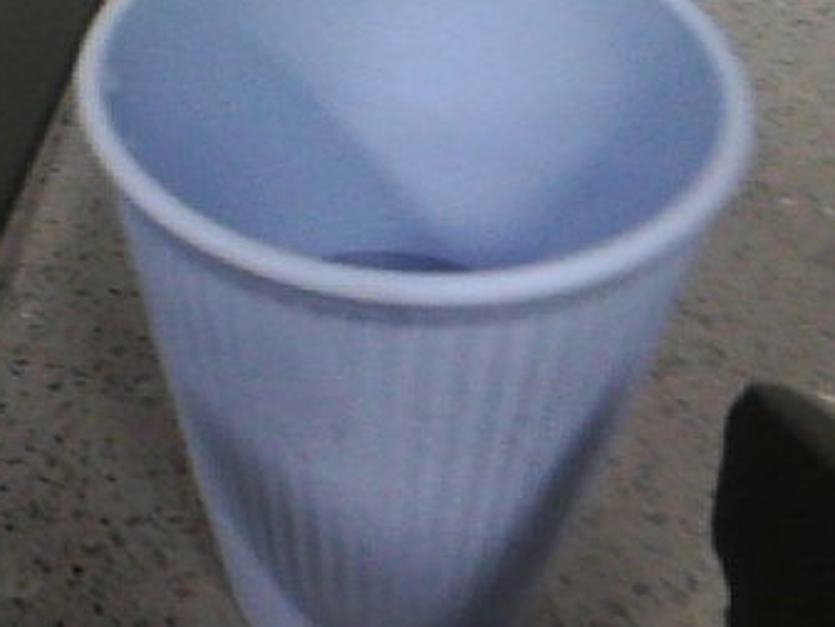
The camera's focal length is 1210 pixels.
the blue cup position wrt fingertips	0.007 m right; 0.012 m up; 0.014 m forward.
